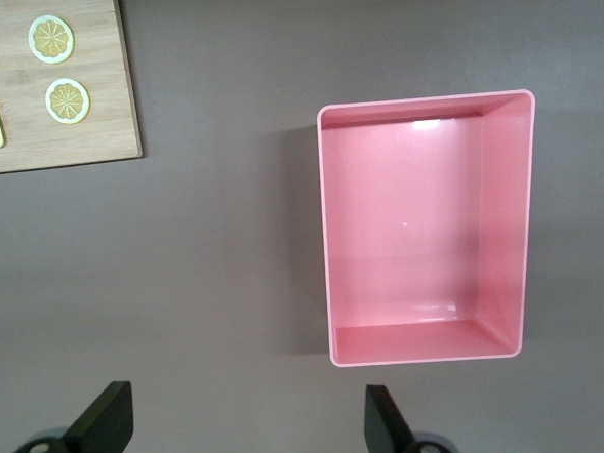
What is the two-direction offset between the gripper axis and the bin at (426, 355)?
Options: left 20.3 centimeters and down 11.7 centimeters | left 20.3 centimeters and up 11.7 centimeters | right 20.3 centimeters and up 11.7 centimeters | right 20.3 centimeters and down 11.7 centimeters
right 20.3 centimeters and down 11.7 centimeters
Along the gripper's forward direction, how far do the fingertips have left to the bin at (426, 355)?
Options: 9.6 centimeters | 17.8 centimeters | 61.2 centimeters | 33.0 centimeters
33.0 centimeters
